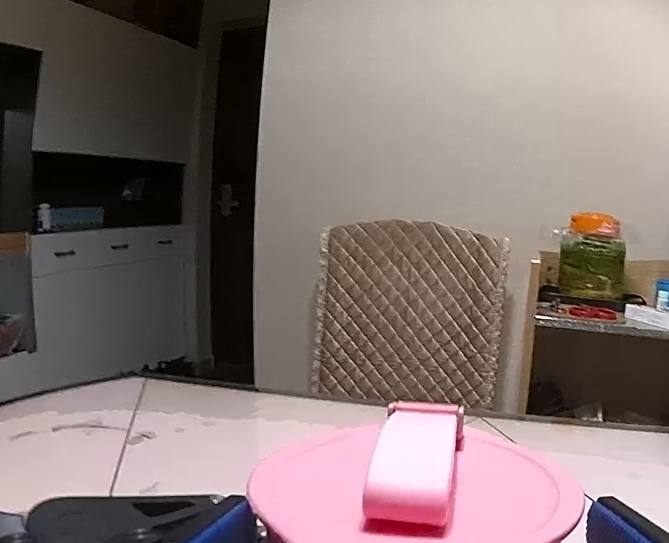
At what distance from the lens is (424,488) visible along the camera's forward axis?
0.377 feet

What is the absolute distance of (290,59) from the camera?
1.49m

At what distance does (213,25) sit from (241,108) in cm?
56.7

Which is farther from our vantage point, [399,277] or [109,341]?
[109,341]

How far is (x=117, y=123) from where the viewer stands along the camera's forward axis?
8.530 ft

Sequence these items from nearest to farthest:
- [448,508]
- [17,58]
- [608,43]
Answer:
[448,508]
[608,43]
[17,58]

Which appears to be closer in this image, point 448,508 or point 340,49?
point 448,508

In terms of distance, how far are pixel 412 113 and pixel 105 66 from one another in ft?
5.91

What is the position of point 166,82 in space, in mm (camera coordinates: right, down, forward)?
(-935, -1054, 2891)

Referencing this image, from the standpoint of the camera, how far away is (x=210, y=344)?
3321 millimetres

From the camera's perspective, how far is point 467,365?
3.955 feet

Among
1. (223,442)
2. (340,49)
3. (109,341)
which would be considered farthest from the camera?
(109,341)

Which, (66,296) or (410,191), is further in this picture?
(66,296)

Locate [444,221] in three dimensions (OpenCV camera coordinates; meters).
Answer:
(0.264, -0.125, 1.361)

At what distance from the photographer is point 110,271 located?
262.2 cm

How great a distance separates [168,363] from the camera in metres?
3.05

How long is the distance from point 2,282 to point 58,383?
51.6 cm

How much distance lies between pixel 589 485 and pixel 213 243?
304.6cm

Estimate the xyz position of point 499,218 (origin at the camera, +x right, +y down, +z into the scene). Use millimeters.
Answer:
(387, -132, 1313)

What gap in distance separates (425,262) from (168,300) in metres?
2.13

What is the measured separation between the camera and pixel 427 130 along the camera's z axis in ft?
4.48

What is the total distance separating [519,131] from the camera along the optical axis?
1284 millimetres

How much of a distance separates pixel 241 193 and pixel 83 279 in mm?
1083
